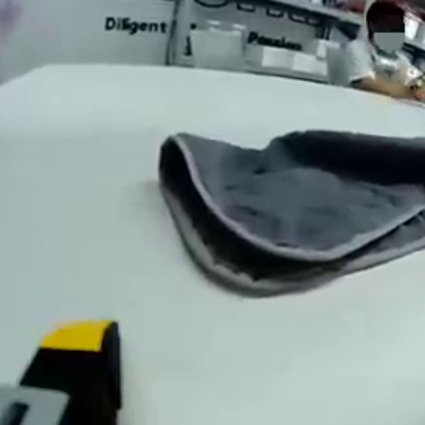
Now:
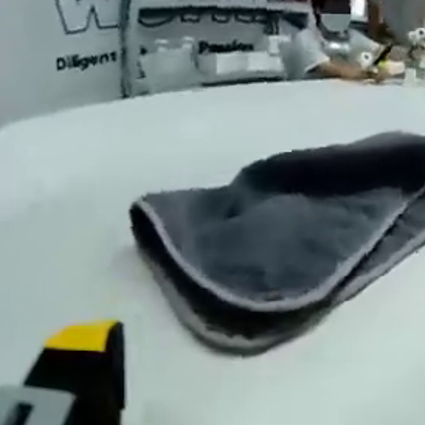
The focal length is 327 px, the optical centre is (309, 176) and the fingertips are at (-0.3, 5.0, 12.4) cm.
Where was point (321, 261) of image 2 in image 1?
[339, 228]
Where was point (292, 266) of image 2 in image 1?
[310, 225]
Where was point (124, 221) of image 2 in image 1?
[155, 158]
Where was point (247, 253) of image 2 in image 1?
[269, 203]
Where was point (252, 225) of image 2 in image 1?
[278, 183]
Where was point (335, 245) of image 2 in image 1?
[355, 219]
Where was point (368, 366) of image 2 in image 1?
[369, 334]
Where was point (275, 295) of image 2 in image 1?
[289, 243]
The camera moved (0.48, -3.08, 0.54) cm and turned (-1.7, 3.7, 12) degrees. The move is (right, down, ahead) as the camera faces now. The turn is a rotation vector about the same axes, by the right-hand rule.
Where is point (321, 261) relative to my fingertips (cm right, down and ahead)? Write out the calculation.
In image 1: (339, 228)
Lens distortion: small
Corrected for the turn = (339, 228) rotated by (1.7, -3.7, -12) degrees = (327, 213)
Parallax in y = 213 - 261 = -48 px
Pixels from centre = 213 - 176 = 37 px
Depth = (focal length * move down - pixels from centre * move ahead) / parallax = (327 * (-3.08) - 37 * 0.54) / (-48) = (-1007.16 - 19.98) / (-48) = -1027.14 / (-48) = 21.4 cm
Right of the camera = (x - centre x) * depth / focal length = (321 - 309) * 21.4 / 327 = 0.8 cm
Down from the camera = (y - centre y) * depth / focal length = (261 - 176) * 21.4 / 327 = 5.6 cm
Offset = (right, down, depth) - fingertips = (0.8, 5.6, 21.4) - (-0.3, 5.0, 12.4) = (1.1, 0.6, 9.0) cm
Would the fingertips close on that exact spot? no
